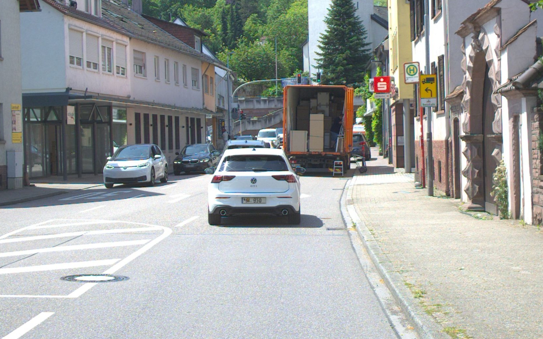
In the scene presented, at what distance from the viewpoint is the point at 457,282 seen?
461 inches

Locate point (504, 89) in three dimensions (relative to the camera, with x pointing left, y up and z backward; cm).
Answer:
(-444, 152, -2148)

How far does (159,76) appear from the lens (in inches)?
2398

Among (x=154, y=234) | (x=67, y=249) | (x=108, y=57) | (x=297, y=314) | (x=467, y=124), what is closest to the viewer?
(x=297, y=314)

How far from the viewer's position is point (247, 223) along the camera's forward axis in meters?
21.4

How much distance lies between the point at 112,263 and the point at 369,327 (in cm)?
576

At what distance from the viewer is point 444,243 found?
1589 cm

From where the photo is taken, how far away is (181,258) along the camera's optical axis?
49.6ft

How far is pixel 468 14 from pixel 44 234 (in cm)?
1363

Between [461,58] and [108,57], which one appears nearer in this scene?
[461,58]

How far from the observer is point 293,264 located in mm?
14455

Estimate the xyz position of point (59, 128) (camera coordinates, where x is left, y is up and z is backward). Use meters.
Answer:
(9.43, 1.79, -49.90)

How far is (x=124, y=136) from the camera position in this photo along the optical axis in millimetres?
53866

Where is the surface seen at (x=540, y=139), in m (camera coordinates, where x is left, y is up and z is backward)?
(-4.28, 0.48, -17.95)

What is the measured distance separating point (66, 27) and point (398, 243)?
107 ft

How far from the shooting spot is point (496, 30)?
2251 centimetres

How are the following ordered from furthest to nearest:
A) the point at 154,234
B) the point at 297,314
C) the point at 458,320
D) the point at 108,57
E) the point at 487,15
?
the point at 108,57 → the point at 487,15 → the point at 154,234 → the point at 297,314 → the point at 458,320

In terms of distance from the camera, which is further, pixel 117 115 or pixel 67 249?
pixel 117 115

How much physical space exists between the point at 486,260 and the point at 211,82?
62804mm

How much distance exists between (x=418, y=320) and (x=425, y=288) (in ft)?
5.81

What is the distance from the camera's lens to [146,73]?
58422 millimetres

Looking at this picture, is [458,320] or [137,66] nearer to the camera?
[458,320]

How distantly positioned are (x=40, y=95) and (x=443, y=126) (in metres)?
20.1
